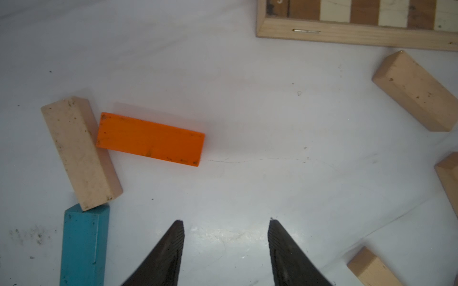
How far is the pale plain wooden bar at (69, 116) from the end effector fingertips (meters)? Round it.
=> 0.15
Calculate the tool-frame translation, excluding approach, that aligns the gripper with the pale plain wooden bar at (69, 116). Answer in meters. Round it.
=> left: 0.13 and up: 0.04
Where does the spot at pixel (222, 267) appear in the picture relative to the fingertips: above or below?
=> below
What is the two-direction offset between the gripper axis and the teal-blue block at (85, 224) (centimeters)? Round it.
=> left: 12 and down: 4
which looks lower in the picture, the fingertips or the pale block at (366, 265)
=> the pale block at (366, 265)
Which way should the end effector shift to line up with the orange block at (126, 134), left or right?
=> left
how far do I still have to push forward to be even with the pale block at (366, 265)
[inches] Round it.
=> 1
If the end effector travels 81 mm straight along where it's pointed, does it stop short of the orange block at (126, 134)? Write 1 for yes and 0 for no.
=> 0
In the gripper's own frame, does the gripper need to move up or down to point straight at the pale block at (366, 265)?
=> down
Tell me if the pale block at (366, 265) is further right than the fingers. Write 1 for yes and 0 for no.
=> 1
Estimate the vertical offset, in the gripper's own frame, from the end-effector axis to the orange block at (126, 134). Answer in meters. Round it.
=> up: 0.03
